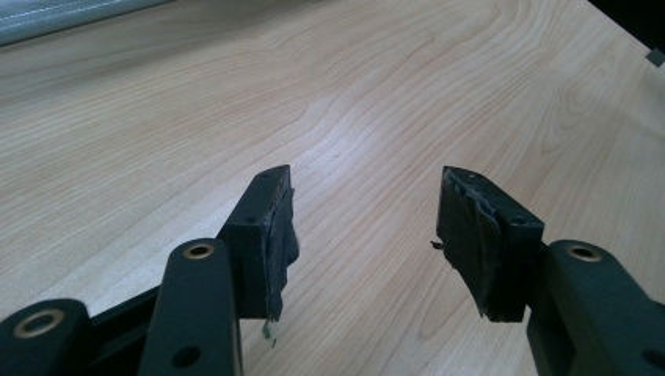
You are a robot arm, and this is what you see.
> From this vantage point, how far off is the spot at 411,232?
~7.3 in
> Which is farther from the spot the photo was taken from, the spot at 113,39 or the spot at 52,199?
The spot at 113,39
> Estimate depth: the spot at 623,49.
~16.4 in
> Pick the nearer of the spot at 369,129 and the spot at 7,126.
The spot at 7,126
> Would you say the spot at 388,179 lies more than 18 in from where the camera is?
No
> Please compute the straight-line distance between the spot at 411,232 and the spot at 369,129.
~2.8 in
